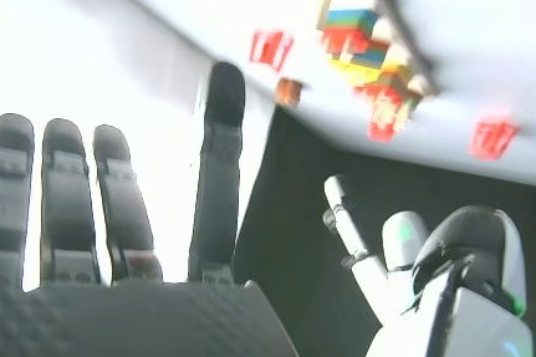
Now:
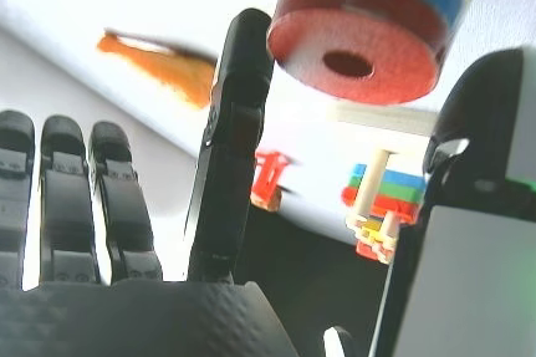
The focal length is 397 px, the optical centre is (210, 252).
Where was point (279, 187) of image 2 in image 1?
[293, 81]
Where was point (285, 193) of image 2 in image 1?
[302, 90]
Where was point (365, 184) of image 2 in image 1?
[317, 10]
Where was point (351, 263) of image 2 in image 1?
[377, 170]
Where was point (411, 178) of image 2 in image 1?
[355, 11]
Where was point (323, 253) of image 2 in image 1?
[352, 165]
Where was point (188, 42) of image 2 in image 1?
out of view
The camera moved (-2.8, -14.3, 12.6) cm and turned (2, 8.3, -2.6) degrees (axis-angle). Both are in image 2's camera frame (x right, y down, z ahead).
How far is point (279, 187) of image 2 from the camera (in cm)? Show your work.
In image 1: (293, 81)
Lens distortion: small
With the camera's turn undone = (293, 81) rotated by (-2, -8.3, 2.6) degrees = (241, 103)
Disparity in y = 103 - 187 = -84 px
Pixels from centre = 103 - 252 = -149 px
Depth = (focal length * move down - pixels from centre * move ahead) / disparity = (397 * (-14.3) - (-149) * 12.6) / (-84) = (-5677.1 - (-1877.4)) / (-84) = -3799.7 / (-84) = 45.2 cm
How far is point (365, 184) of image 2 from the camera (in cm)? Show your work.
In image 1: (317, 10)
Lens distortion: too large to triangulate
Estimated depth ~ 19.2 cm
